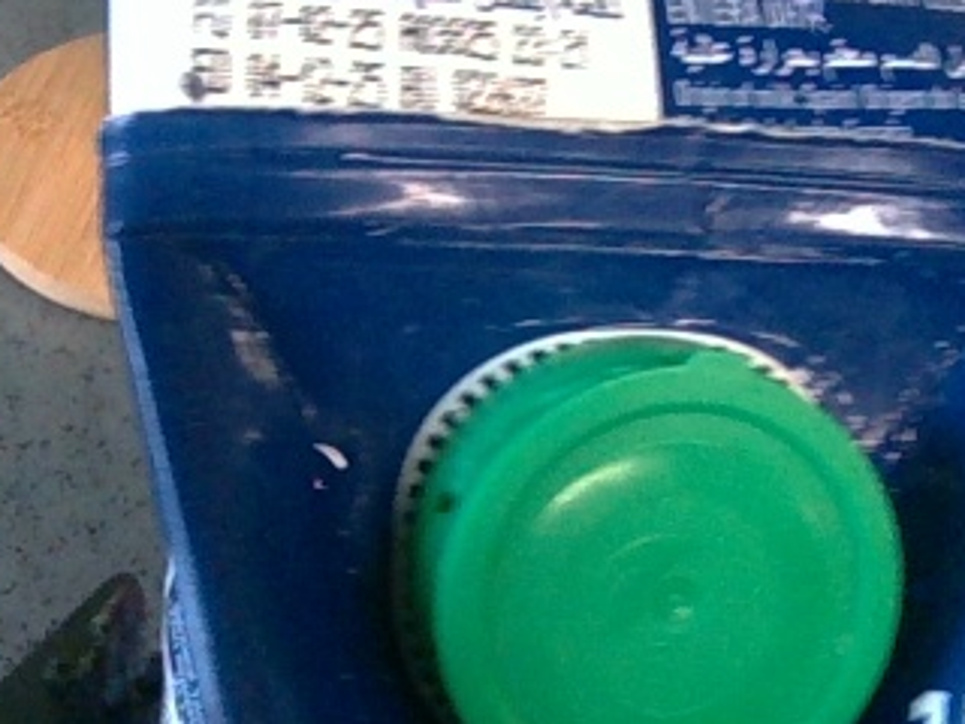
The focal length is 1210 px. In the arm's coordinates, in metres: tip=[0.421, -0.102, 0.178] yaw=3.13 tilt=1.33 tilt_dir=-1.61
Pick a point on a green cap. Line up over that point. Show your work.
Green cap: pixel (646, 607)
Spot straight below the gripper: (494, 591)
Offset right in the image: about 0.000 m
Offset up in the image: about -0.022 m
Image right, in the arm's axes = (cos(yaw), sin(yaw)) = (cos(3.13), sin(3.13)) = (-1.000, 0.012)
Image up, in the arm's axes = (-sin(yaw), cos(yaw)) = (-0.012, -1.000)
Move = offset right * image right + offset up * image up = 0.000 * (-1.000, 0.012) + (-0.022) * (-0.012, -1.000) = (0.000, 0.022) m
Goal = tip + move = (0.421, -0.102) + (0.000, 0.022) = (0.421, -0.080) m
Length of the move = sqrt(0.000^2 + 0.022^2) = 0.022 m
Lined up already (within 0.02 m)? 0.022 >= 0.02, so no
